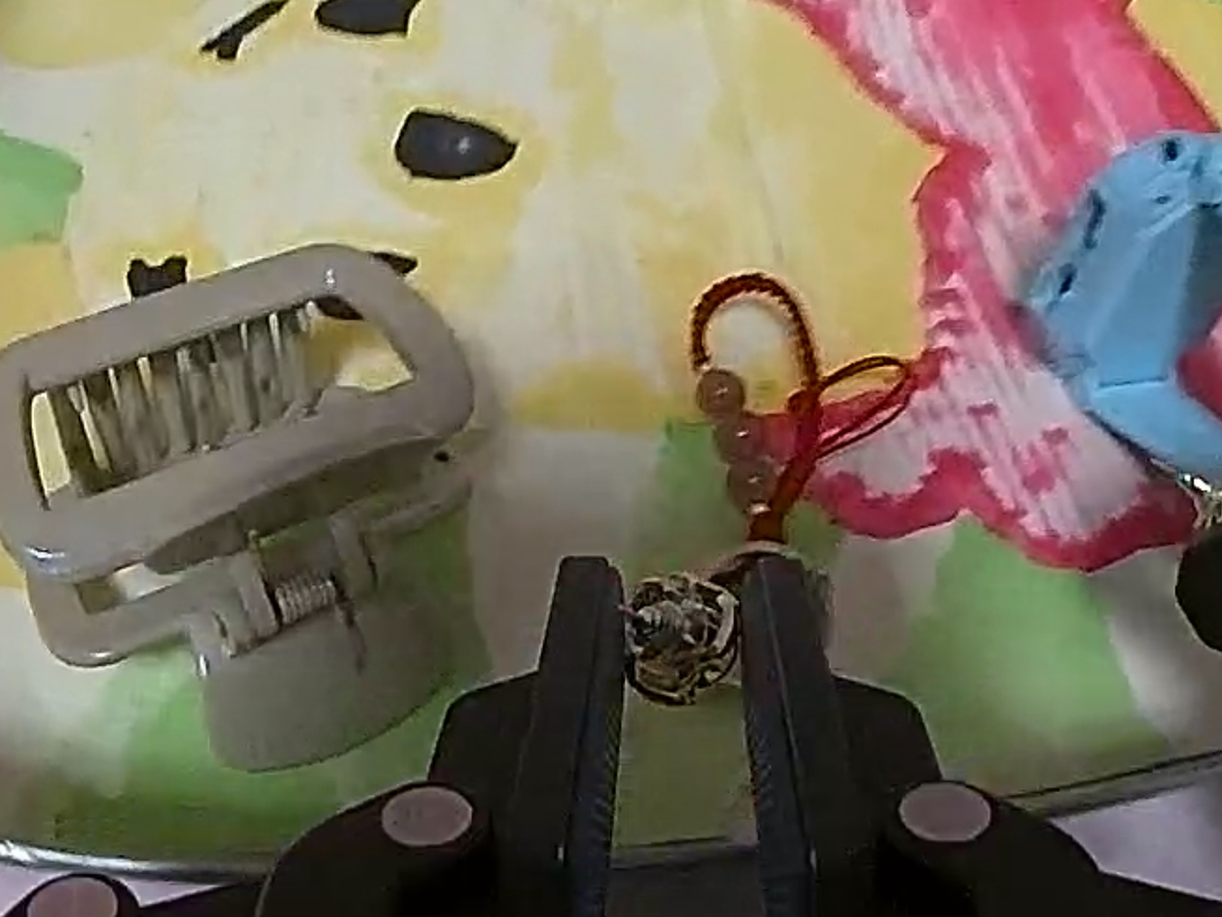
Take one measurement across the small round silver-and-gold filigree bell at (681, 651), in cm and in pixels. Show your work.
Real span ~ 1.6 cm
Endpoints: (681, 575), (681, 706)
Span in pixels = 706 - 575 = 131 px
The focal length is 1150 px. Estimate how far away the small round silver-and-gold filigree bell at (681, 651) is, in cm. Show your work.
Depth = focal length * real span / span in pixels = 1150 * 1.6 / 131 = 14.0 cm
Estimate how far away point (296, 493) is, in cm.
11.6
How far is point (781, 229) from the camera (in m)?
0.220
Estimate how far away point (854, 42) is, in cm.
27.0
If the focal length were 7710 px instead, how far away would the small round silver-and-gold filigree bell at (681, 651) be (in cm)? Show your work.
Depth = focal length * real span / span in pixels = 7710 * 1.6 / 131 = 94.2 cm
